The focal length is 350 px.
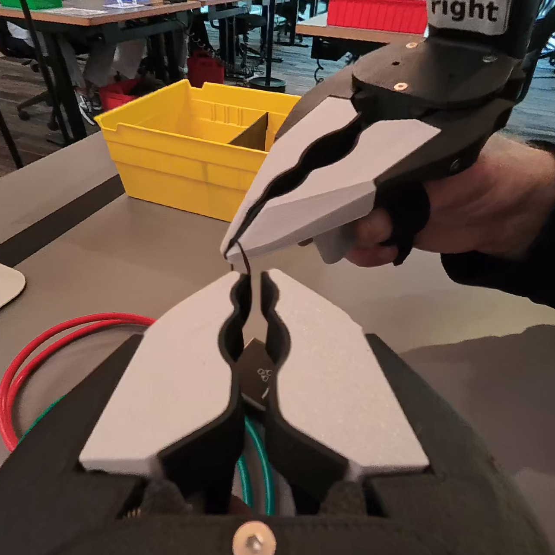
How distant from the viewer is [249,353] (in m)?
0.266

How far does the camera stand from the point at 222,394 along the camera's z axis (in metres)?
0.074

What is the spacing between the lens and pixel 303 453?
0.213 feet

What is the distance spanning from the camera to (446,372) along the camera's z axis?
0.976 feet

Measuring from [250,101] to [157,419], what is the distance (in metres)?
0.563

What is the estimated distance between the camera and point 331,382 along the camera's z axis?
79mm

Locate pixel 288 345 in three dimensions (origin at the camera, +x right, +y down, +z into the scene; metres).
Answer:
(0.002, 0.018, 0.090)

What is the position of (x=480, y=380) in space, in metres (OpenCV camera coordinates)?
(0.167, 0.087, 0.294)

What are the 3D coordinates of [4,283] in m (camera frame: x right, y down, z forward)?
(-0.274, 0.007, 0.331)

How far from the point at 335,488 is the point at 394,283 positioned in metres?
0.345

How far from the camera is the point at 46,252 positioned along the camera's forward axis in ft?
1.237

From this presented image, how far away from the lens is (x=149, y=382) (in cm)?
7.6

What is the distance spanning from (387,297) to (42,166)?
0.543 m

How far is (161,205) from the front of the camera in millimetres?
471

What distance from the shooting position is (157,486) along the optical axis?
0.055 meters
